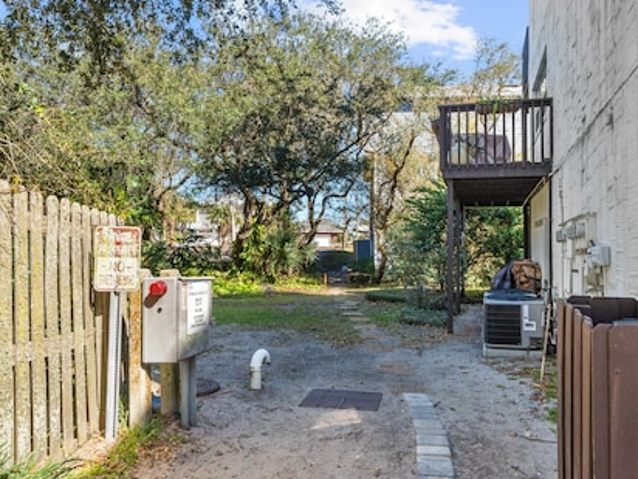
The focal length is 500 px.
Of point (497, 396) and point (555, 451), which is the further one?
point (497, 396)

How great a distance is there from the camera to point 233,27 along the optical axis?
6620mm

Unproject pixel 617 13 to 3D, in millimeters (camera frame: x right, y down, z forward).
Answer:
(2395, -1809, 4028)

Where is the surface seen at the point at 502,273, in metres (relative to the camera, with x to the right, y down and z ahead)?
(3.25, 0.61, 8.73)

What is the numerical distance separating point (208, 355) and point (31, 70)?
744 cm

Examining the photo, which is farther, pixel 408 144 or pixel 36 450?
pixel 408 144

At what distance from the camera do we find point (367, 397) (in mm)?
5089

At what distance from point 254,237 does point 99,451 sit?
1549 centimetres

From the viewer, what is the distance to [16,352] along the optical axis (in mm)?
2857

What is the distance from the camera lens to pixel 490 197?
38.7 ft

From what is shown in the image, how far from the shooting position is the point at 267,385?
5566mm

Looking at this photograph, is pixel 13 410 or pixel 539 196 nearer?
pixel 13 410

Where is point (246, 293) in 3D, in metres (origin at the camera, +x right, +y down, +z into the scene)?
(-2.33, 1.78, 16.22)

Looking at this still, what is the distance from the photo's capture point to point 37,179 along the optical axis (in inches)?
161

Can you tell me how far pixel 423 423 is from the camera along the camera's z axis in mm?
4078

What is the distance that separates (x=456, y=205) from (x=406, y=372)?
5.74 meters

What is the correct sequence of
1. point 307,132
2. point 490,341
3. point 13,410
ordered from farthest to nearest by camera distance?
point 307,132 → point 490,341 → point 13,410

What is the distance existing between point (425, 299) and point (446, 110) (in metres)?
4.67

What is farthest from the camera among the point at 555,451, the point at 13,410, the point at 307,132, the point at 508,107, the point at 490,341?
the point at 307,132

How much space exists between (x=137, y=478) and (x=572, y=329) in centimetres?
277

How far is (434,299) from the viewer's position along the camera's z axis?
1162cm

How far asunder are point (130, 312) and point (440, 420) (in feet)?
9.01

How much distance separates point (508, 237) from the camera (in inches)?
543
